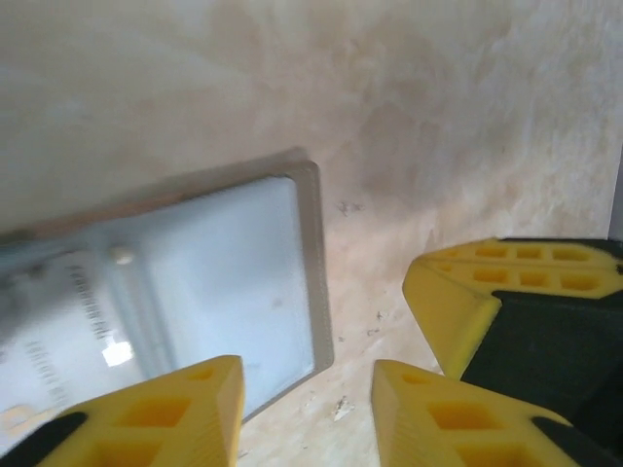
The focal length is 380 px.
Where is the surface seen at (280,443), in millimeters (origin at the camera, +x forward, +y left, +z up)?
(189, 12, -103)

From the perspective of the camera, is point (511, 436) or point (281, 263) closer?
point (511, 436)

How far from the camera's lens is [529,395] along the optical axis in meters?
0.112

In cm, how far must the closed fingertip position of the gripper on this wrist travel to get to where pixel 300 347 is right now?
8.0

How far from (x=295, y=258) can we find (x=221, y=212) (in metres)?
0.040

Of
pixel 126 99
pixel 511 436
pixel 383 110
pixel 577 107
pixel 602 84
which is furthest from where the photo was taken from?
pixel 602 84

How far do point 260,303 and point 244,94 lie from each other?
8.0 cm

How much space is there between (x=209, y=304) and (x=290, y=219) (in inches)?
1.78

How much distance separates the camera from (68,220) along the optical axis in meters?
0.113

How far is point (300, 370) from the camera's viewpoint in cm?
17.6

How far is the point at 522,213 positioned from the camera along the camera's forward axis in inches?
12.05

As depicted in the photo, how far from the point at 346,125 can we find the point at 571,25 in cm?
24.9

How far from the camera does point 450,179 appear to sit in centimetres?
23.2

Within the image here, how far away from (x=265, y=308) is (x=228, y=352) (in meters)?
0.022

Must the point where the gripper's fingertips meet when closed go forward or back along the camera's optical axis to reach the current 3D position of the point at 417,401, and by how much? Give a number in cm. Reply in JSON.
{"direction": "back", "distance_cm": 2.5}

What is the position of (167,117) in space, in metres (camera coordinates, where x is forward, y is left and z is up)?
(0.125, 0.045, 0.039)

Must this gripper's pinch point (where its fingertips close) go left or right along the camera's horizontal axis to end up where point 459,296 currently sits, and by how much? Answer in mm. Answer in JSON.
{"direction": "right", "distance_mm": 47}

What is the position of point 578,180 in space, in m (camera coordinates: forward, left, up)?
(0.372, -0.269, 0.055)

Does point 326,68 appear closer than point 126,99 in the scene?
No

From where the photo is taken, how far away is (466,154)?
238 millimetres

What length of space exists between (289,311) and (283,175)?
0.057m

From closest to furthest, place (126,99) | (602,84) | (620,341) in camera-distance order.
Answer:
(620,341) < (126,99) < (602,84)

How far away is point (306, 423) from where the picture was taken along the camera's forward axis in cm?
19.8

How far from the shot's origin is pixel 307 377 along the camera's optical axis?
0.595ft

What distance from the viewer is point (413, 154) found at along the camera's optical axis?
20.6 cm

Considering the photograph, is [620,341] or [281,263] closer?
[620,341]

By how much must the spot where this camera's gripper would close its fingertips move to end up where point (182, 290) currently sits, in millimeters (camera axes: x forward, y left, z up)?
(38, 43, 16)
